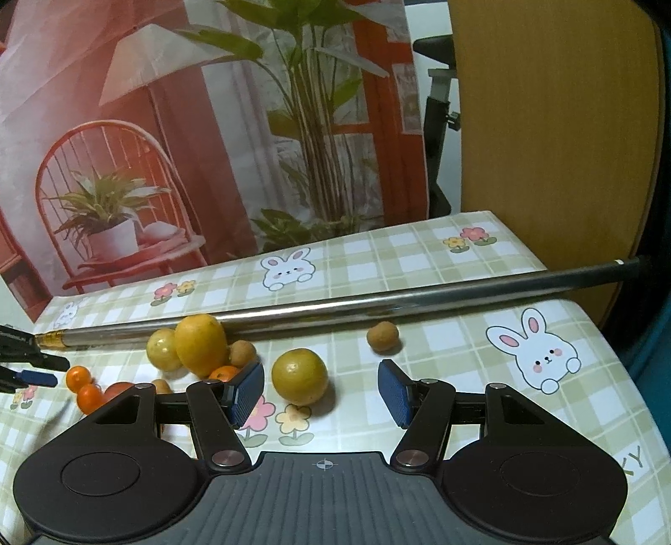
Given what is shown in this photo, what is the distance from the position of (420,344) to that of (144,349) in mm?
335

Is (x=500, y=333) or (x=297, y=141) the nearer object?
(x=500, y=333)

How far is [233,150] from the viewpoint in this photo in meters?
0.554

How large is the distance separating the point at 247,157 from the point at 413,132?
33.9 cm

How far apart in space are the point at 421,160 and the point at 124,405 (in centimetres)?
66.2

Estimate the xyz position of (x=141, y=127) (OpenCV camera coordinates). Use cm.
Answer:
(-35.6, -32.7, 48.5)

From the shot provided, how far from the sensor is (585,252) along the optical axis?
33.6 cm

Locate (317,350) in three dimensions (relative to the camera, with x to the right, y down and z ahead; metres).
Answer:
(-0.003, 0.058, 0.306)

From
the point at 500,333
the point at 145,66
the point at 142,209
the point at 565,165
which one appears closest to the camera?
the point at 500,333

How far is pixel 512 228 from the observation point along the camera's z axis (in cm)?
43.3

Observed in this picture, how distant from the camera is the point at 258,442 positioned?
0.787 feet

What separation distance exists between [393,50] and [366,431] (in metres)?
0.617

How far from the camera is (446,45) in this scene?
560 mm

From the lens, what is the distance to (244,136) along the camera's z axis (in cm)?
53.8

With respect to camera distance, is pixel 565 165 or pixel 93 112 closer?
pixel 565 165

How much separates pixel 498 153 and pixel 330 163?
0.324 m

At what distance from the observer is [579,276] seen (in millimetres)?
271

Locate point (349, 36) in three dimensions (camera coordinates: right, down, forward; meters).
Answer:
(0.051, -0.468, 0.431)

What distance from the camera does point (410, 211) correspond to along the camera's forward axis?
2.157ft

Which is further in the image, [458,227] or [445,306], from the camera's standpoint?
[458,227]

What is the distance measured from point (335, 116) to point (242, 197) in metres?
0.252

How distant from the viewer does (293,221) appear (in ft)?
2.178

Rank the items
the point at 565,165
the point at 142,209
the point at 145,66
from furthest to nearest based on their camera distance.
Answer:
the point at 142,209
the point at 145,66
the point at 565,165
